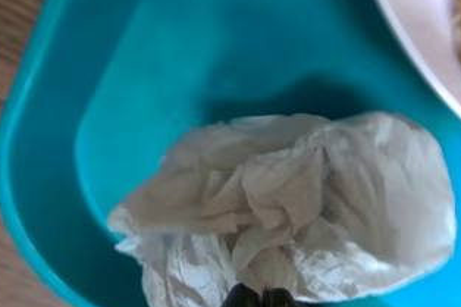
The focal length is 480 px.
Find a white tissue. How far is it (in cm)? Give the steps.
Position in the image: (297, 203)
Edge pixels: (251, 117), (312, 302)
Size in the image = √((312 - 251)² + (302 - 117)²) = 195 px
Physical size ≈ 4.3 cm
Depth = focal length × physical size / size in the image = 480 × 4.3 / 195 = 10.6 cm
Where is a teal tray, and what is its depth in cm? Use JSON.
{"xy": [212, 22], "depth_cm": 10.9}
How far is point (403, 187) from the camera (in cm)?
10.1
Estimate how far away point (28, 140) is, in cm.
11.6
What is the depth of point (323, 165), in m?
0.102
